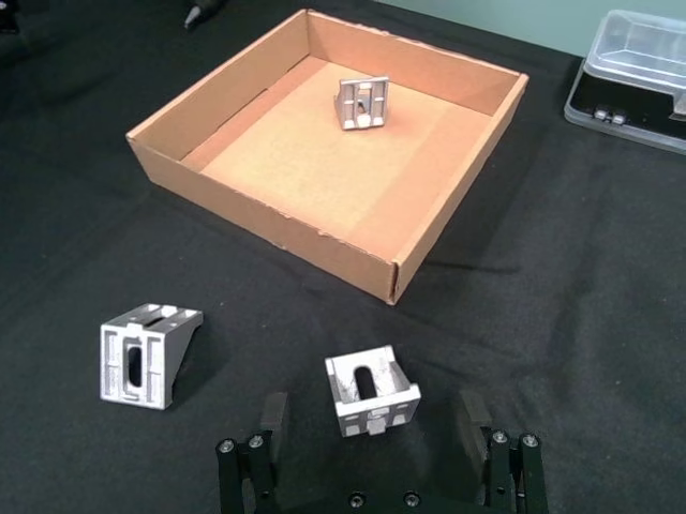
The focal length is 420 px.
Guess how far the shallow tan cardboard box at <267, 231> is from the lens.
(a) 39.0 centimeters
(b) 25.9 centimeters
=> b
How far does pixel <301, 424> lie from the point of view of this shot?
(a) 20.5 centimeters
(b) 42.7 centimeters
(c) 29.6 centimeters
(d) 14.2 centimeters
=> a
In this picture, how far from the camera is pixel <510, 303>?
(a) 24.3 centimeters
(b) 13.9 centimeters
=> a
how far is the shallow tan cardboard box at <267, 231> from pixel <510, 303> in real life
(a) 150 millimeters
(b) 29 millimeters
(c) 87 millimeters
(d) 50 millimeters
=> a
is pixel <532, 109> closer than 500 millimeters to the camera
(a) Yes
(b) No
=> a
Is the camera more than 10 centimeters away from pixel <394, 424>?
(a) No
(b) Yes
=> b
